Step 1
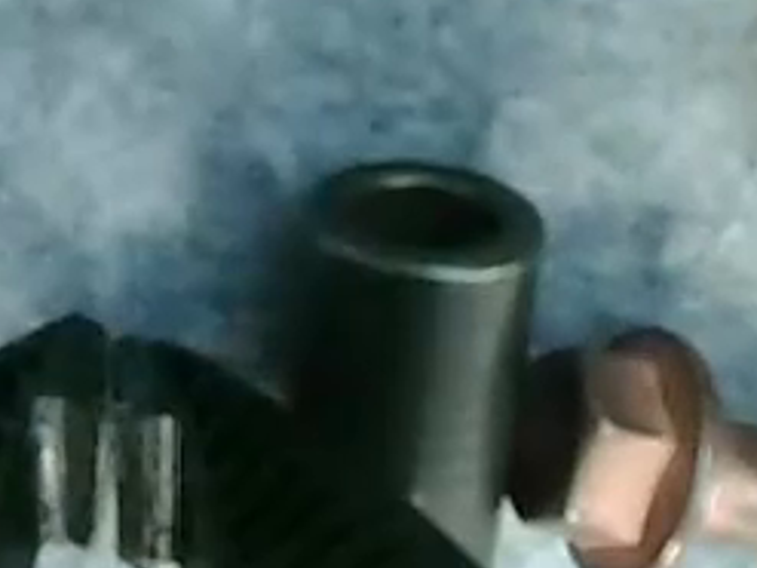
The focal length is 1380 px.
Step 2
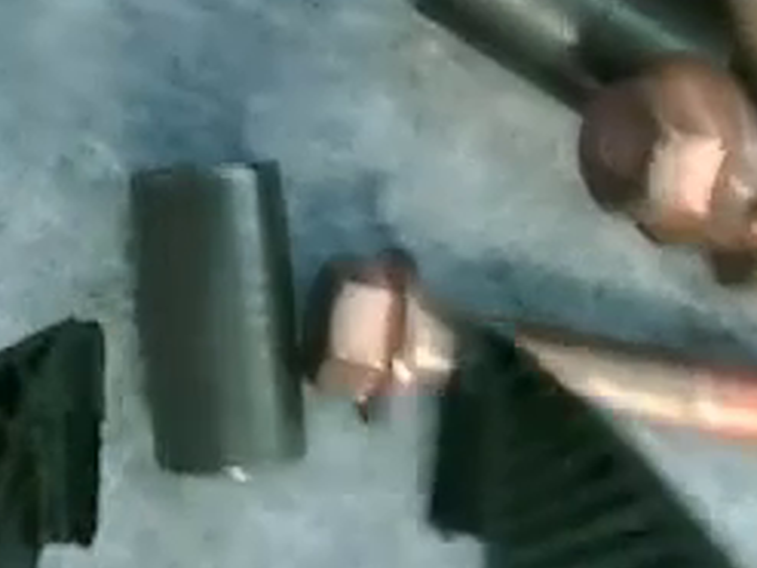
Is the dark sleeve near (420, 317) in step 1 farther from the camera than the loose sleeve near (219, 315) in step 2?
No.
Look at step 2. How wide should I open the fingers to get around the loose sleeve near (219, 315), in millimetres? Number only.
18
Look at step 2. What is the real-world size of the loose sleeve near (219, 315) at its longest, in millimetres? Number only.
34
